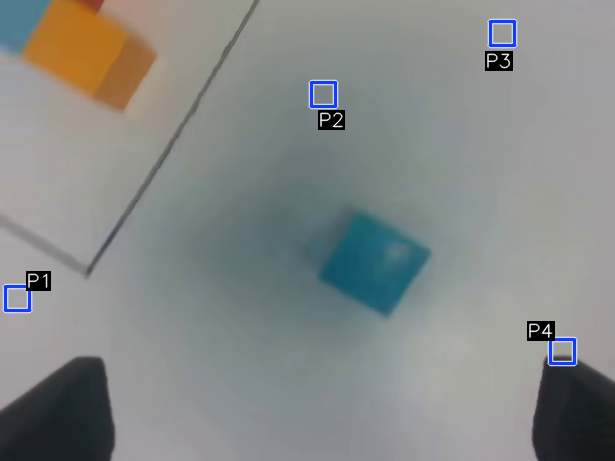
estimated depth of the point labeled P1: 341 mm
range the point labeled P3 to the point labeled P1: 372 mm
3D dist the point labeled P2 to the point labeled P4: 225 mm
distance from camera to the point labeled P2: 310 mm
